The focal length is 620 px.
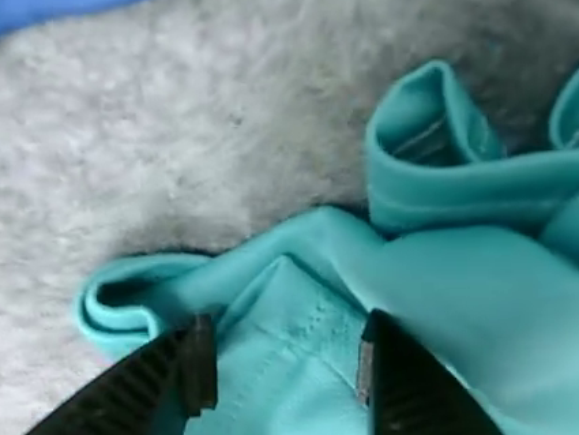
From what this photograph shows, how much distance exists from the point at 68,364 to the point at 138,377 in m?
0.067

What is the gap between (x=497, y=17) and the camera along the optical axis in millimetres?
96

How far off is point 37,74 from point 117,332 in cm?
5.6

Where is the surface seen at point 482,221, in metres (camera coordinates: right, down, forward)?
(0.032, 0.001, 0.108)

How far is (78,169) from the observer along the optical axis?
0.116 meters

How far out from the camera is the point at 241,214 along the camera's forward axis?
0.123 meters

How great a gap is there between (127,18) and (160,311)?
0.062m

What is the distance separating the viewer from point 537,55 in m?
0.100

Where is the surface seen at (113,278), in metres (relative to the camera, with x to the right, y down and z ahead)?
(-0.036, 0.013, 0.125)

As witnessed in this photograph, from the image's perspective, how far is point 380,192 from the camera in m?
0.110

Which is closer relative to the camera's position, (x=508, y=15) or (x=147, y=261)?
(x=508, y=15)

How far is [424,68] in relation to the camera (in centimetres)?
9.8

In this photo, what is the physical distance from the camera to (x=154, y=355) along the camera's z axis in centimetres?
11.1

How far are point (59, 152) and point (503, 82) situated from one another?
0.255ft

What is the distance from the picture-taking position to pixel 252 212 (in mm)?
123

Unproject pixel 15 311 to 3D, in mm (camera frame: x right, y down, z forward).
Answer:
(-66, 23, 145)

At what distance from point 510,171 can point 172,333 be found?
0.066 m

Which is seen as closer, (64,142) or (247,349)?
(64,142)

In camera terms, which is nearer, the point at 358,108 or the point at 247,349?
the point at 358,108

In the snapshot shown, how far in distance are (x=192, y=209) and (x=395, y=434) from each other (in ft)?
0.187

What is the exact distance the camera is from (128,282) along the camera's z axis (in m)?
0.128
